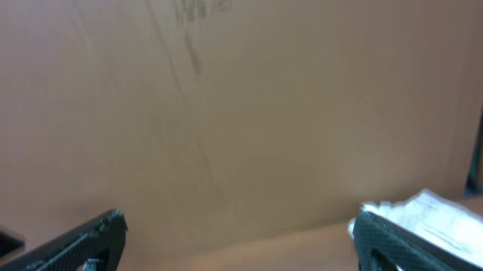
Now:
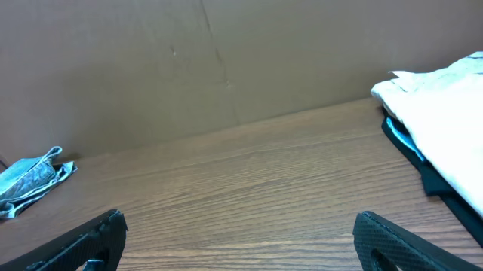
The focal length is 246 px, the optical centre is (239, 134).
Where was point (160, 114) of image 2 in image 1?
[166, 234]
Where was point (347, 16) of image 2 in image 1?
[328, 164]
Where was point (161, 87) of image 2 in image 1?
[168, 215]
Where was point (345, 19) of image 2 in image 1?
[326, 166]
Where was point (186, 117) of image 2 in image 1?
[191, 236]
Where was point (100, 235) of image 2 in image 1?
on the gripper
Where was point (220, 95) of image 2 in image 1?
[222, 220]
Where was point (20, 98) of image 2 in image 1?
[28, 225]
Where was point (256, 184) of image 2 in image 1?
out of view
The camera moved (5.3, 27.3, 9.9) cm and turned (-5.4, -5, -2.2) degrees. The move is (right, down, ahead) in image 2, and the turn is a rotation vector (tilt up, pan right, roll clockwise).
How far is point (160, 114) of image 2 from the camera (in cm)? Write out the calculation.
Same point in image 1: (166, 234)
Lens distortion: small
With the camera's turn undone = (166, 234) rotated by (5.4, 5, 2.2) degrees = (188, 204)
Shift in y = 204 - 114 = 90 px
Pixels from centre = 204 - 134 = 70 px
Depth = (focal length * move down - pixels from centre * move ahead) / shift = (246 * 27.3 - 70 * 9.9) / 90 = (6715.8 - 693) / 90 = 6022.8 / 90 = 66.9 cm
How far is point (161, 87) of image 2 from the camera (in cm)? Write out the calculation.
Same point in image 1: (168, 215)
Lens distortion: small
With the camera's turn undone = (168, 215) rotated by (5.4, 5, 2.2) degrees = (190, 186)
Shift in y = 186 - 87 = 99 px
Pixels from centre = 186 - 134 = 52 px
Depth = (focal length * move down - pixels from centre * move ahead) / shift = (246 * 27.3 - 52 * 9.9) / 99 = (6715.8 - 514.8) / 99 = 6201 / 99 = 62.6 cm
